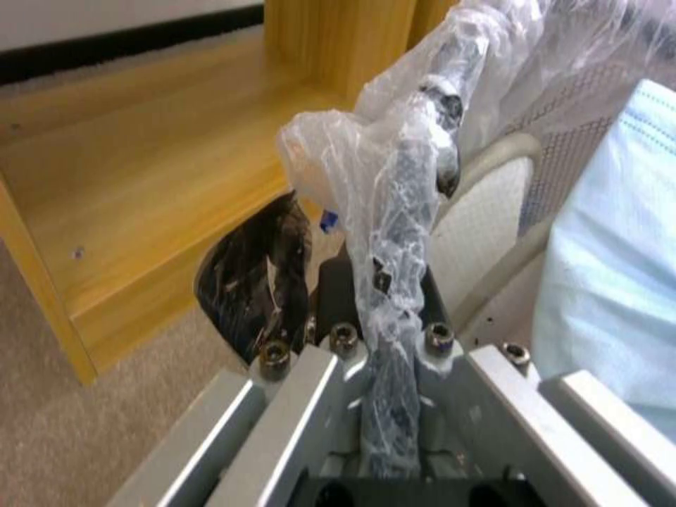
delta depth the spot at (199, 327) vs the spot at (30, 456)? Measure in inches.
around 4.6 inches
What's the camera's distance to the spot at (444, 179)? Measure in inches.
around 4.2 inches
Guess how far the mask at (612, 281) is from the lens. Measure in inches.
around 5.1 inches
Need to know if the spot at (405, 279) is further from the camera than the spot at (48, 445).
nope
